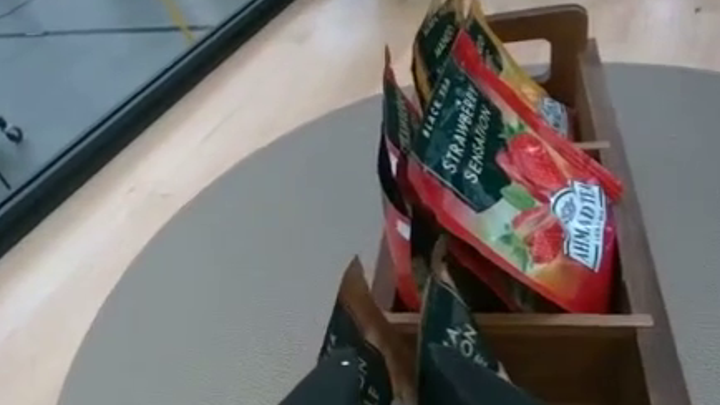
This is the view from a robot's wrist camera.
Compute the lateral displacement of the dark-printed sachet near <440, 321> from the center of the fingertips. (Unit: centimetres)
1.1 cm to the right
